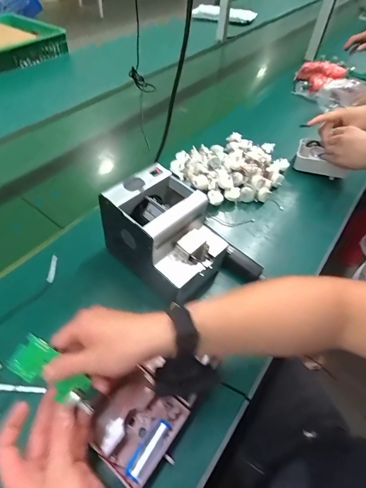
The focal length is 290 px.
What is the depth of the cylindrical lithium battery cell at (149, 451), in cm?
35.5
